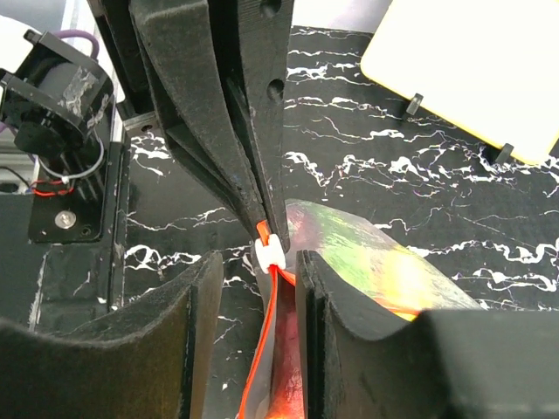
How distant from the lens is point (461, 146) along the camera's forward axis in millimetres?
559

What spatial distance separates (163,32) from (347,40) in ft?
1.826

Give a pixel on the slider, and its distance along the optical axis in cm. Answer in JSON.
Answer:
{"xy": [270, 251], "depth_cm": 17.1}

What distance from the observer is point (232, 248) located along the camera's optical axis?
0.420 meters

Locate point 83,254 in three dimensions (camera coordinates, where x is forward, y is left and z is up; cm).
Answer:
(38.6, 20.1, -4.6)

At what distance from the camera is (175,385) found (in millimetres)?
80

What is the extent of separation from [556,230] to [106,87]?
0.596 meters

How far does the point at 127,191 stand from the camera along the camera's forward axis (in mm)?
424

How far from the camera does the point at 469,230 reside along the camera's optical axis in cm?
49.7

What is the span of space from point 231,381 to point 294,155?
277mm

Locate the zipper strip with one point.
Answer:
(265, 349)

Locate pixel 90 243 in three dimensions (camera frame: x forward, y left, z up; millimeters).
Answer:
(393, 197, -35)

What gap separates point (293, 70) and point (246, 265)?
1.005ft

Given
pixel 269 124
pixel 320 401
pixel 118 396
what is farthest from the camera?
pixel 269 124

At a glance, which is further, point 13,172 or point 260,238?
point 13,172

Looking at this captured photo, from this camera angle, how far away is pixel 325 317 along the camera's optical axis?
0.278ft

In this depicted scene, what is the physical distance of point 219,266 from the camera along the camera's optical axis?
151mm

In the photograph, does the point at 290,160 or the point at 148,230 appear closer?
the point at 148,230

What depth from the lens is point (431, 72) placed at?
0.532m
